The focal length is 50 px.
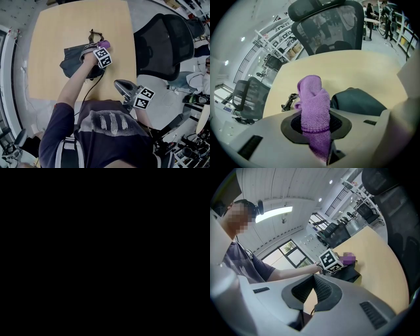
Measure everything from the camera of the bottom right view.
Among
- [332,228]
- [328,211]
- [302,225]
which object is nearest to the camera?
[332,228]

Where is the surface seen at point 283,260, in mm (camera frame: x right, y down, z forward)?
(-1580, 507, 2312)

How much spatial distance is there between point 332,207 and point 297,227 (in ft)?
15.843

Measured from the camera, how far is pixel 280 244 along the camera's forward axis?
2.539m

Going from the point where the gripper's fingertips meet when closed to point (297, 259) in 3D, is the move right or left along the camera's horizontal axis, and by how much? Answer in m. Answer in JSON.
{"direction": "left", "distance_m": 0.898}

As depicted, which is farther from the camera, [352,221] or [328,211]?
[328,211]

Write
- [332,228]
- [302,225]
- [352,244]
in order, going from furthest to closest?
[302,225]
[332,228]
[352,244]

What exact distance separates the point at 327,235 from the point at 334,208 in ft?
19.337

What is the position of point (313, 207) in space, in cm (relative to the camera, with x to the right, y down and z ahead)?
(-3.5, -235.5, 216.0)

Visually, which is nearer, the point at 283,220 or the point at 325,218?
the point at 283,220

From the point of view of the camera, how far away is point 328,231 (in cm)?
94.8

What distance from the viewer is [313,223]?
162.88 inches

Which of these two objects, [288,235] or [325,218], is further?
[325,218]

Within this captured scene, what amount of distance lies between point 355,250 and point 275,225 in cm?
256.8

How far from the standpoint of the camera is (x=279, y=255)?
2.321m

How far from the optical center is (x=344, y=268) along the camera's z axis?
0.858ft

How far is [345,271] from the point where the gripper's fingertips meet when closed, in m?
0.234

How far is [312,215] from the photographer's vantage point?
4.481 m

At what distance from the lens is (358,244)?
1.278 feet

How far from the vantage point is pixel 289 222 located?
218.2 cm

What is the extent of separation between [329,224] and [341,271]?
2.974ft

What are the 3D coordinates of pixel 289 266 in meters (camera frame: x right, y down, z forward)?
(-1.230, 0.807, 2.344)

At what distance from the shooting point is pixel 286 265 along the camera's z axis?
7.564 feet

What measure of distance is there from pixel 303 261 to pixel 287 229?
202.9 cm

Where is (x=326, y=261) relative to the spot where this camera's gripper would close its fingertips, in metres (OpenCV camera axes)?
(0.058, -0.012, 0.084)

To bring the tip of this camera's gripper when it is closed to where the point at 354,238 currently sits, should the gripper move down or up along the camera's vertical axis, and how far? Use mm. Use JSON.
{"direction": "up", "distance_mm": 210}

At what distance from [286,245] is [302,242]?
1079 millimetres
